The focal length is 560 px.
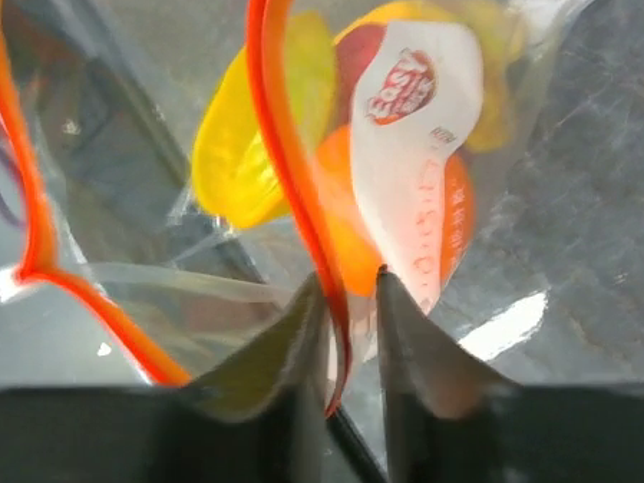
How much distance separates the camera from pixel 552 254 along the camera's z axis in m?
0.322

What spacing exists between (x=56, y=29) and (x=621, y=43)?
425 mm

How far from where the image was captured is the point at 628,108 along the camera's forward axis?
292 millimetres

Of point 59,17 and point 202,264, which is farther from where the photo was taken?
point 59,17

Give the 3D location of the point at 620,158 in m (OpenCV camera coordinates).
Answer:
(0.166, -0.046, 0.298)

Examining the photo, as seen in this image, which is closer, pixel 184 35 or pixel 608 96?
pixel 608 96

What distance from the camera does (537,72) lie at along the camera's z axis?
0.310 m

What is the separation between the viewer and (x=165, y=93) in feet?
1.400

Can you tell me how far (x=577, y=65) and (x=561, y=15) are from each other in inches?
1.22

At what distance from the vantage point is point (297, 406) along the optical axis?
0.228ft

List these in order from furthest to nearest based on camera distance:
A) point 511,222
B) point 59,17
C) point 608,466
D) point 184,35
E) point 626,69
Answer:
point 59,17 > point 184,35 > point 511,222 > point 626,69 > point 608,466

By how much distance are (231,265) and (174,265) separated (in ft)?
0.166

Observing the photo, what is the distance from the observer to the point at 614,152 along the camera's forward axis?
29.9 cm

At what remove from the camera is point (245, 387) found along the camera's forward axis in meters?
0.078

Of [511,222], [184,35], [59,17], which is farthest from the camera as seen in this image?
[59,17]

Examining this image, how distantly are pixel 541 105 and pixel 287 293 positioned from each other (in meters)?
0.212

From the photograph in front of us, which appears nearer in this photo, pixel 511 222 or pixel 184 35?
pixel 511 222

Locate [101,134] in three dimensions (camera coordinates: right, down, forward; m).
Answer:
(-0.177, -0.087, 0.457)

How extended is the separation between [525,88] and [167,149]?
0.867 ft

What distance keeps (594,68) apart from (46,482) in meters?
0.331

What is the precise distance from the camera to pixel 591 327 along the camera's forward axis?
0.319m

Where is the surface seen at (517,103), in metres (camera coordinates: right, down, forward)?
(0.114, -0.081, 0.317)

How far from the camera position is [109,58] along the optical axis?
0.445 meters
